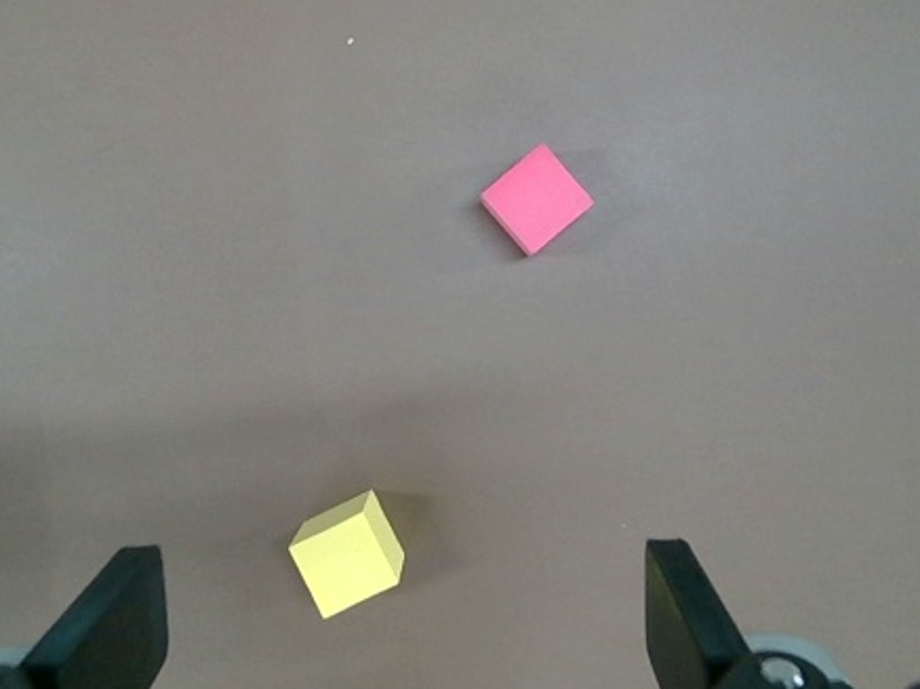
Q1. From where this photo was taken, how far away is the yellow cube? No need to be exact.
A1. Approximately 60 cm.

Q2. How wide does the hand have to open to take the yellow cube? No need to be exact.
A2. Approximately 7 cm.

